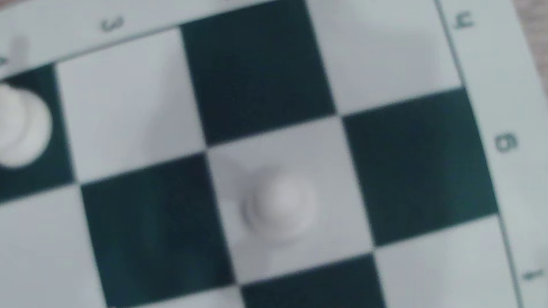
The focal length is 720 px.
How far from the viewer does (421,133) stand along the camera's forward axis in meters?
0.194

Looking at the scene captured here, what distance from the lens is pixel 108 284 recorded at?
192 mm

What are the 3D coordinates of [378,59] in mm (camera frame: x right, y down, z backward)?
(30, -27, -198)

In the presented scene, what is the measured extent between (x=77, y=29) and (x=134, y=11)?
0.018 m

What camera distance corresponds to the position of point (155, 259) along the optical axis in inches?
7.56

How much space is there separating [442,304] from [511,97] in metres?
0.062

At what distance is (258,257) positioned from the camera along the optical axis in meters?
0.191

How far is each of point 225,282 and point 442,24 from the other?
96 millimetres

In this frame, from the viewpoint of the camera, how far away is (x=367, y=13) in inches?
7.90

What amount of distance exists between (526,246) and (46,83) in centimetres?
14.6

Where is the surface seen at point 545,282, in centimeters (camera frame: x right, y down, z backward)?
(7.7, 3.6, -18.6)

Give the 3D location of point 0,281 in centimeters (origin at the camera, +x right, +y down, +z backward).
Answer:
(-7.9, 3.7, -19.3)

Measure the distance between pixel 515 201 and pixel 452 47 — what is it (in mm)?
47

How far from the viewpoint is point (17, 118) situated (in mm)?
184

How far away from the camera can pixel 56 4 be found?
206 mm

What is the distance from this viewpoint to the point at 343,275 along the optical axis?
0.621 feet

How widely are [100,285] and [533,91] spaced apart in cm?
13.5

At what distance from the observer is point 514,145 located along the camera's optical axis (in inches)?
7.59
